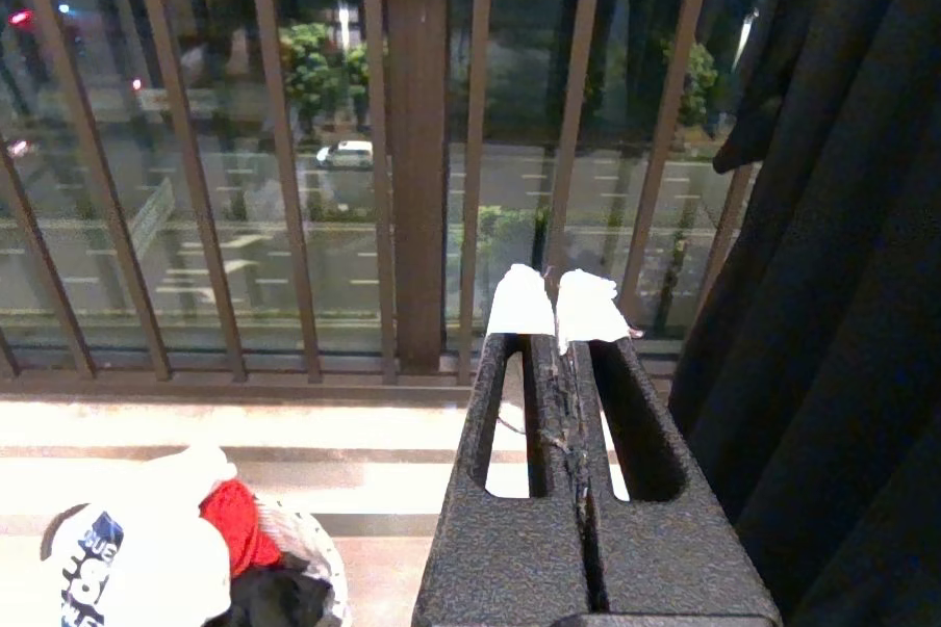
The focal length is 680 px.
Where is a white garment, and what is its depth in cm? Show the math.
Position in the image: (137, 560)
Opposite edges: (50, 554), (228, 562)
Apparent span = √((228 - 50)² + (562 - 554)²) = 178 px
Actual span ≈ 22.2 cm
Depth = focal length · actual span / apparent span = 680 · 22.2 / 178 = 84.8 cm
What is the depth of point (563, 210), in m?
0.99
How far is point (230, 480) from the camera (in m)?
0.93
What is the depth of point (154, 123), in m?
0.90
